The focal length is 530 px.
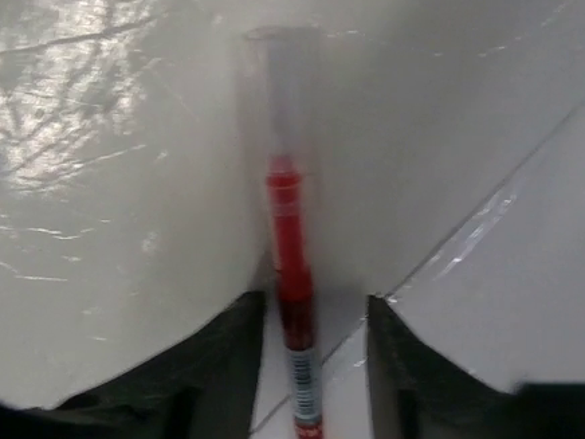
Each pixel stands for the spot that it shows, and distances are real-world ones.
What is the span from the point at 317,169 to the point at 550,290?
7.8cm

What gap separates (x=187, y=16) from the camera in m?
0.113

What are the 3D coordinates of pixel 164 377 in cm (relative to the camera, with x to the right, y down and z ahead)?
(-2.1, 2.6, 8.6)

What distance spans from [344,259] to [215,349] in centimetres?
5.0

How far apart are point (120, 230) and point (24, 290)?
3.2cm

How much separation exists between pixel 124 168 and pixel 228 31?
4.0 centimetres

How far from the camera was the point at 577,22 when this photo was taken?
113 millimetres

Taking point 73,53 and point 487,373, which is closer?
point 73,53

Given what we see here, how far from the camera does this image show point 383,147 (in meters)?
0.126

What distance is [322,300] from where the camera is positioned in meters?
0.146

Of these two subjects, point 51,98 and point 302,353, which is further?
point 302,353

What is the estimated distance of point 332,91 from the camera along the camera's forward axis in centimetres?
12.0

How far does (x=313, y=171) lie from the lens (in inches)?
5.05

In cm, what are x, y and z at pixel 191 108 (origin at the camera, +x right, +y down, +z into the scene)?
(-2.2, -2.5, 12.1)

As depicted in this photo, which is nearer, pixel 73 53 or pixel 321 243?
pixel 73 53

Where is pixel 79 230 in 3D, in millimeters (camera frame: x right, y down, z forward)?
(-52, 3, 134)

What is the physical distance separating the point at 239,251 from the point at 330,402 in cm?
6.2

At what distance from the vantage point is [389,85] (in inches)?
4.70

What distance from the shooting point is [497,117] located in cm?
12.3

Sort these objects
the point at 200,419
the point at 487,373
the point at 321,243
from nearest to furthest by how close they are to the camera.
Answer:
the point at 200,419 → the point at 321,243 → the point at 487,373

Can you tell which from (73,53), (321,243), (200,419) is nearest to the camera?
(200,419)

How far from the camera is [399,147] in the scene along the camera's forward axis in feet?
0.412

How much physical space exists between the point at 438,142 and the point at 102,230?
85 millimetres
